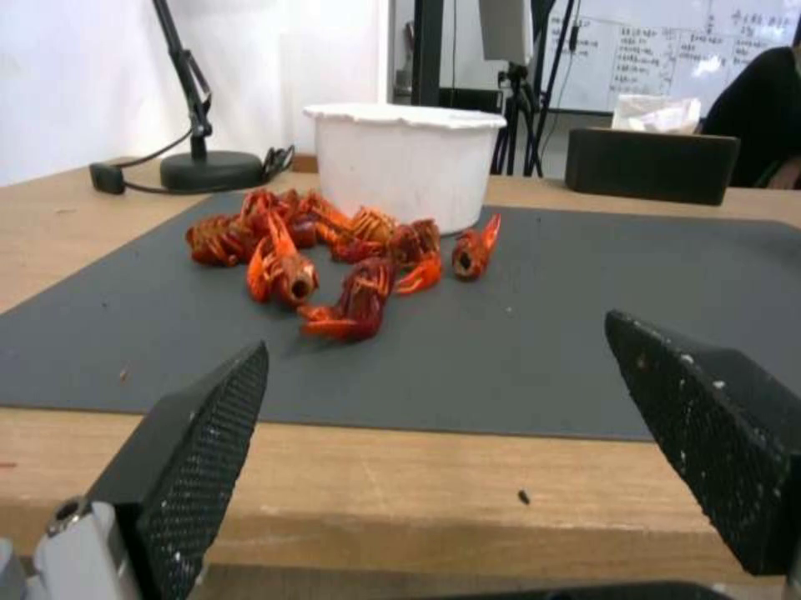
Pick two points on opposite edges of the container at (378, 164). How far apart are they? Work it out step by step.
Real size ≈ 17.8 cm
Opposite edges: (318, 159), (488, 175)
Apparent size = √((488 − 318)² + (175 − 159)²) = 171 px
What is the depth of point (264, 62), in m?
0.700
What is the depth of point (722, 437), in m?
0.077
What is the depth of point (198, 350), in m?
0.237
